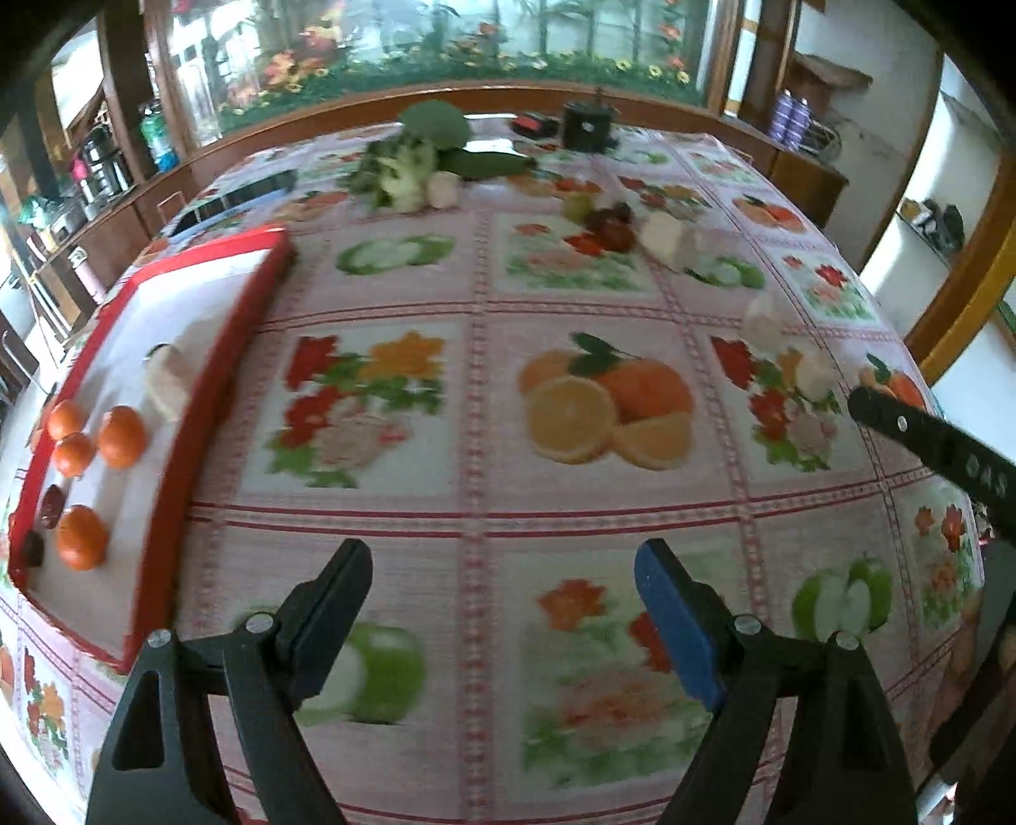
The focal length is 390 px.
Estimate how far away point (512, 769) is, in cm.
10.1
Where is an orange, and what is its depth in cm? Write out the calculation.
Pixel: (569, 414)
Endpoints: (527, 419), (616, 419)
Apparent size = 616 - 527 = 89 px
True size ≈ 4.2 cm
Distance = focal length · true size / apparent size = 390 · 4.2 / 89 = 18.4 cm
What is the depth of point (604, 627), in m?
0.129
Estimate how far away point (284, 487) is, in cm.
15.5
